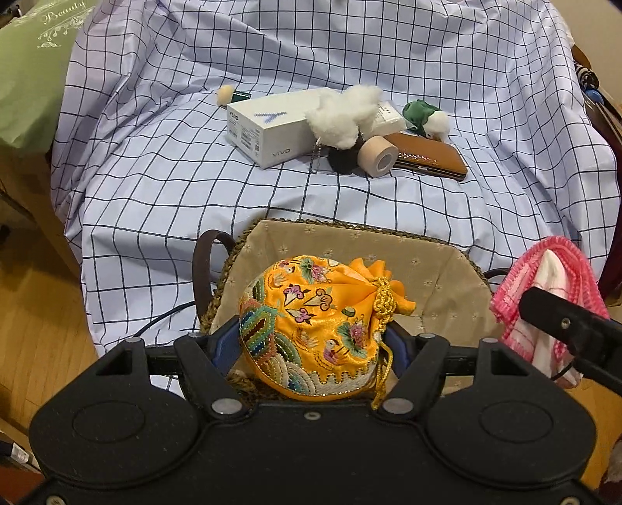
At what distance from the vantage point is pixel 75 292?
2.472 feet

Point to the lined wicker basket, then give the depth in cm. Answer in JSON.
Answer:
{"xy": [439, 267], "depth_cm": 29.2}

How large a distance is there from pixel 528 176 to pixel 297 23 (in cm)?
49.7

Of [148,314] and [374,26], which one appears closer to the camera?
[148,314]

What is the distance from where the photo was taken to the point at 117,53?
287 mm

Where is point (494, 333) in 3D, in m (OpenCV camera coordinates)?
(0.154, 0.068, 0.206)

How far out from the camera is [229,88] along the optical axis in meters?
0.408

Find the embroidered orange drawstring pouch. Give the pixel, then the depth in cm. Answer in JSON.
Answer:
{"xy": [315, 326], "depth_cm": 11.3}

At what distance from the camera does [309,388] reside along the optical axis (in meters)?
0.109

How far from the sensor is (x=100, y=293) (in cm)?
26.8

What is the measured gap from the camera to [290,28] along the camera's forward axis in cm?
42.6

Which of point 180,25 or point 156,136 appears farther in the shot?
point 180,25

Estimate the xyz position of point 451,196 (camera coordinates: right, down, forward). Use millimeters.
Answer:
(173, -72, 329)

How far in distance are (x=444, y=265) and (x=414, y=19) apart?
48.4cm

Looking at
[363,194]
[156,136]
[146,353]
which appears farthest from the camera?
[156,136]

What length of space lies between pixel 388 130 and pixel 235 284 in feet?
0.824

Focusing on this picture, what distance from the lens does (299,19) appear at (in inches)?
16.26

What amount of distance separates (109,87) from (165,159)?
164mm

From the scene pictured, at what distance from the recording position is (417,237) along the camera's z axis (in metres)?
0.294
